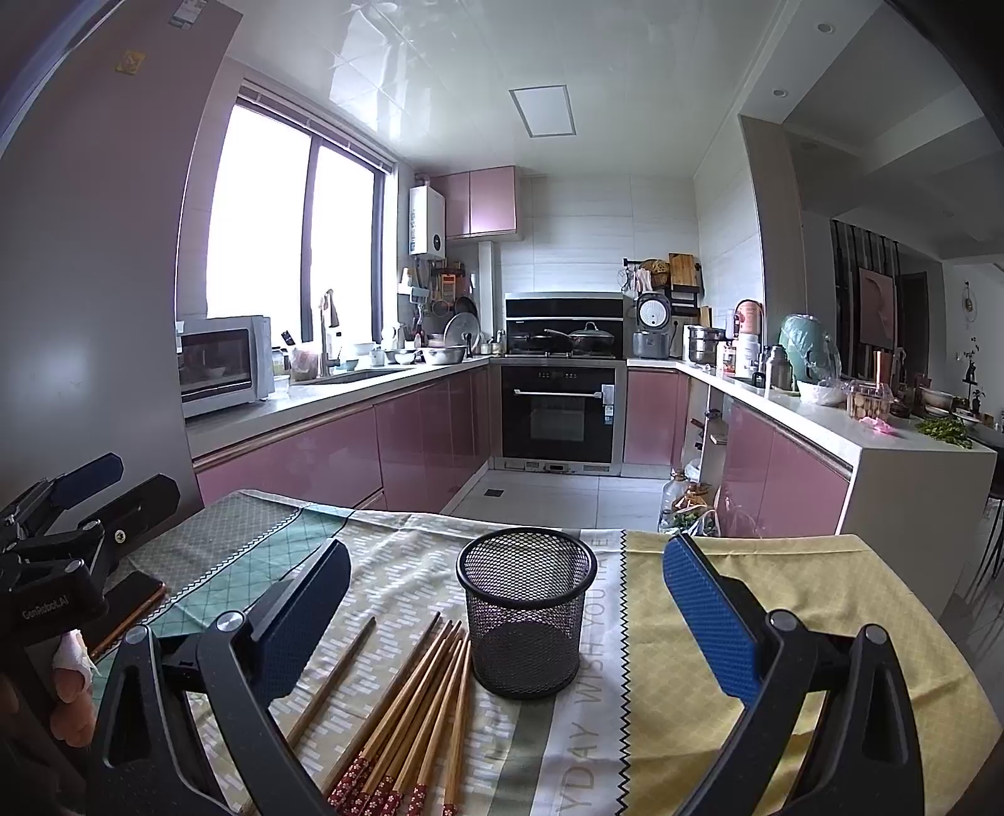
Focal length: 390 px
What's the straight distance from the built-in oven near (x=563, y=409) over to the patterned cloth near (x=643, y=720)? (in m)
Estimated: 2.360m.
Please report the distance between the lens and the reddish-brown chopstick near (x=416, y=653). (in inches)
The camera is 10.4in from the reddish-brown chopstick near (x=416, y=653).
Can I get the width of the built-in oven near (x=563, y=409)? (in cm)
I'd estimate 80.8cm.
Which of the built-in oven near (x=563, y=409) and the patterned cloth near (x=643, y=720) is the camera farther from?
That would be the built-in oven.
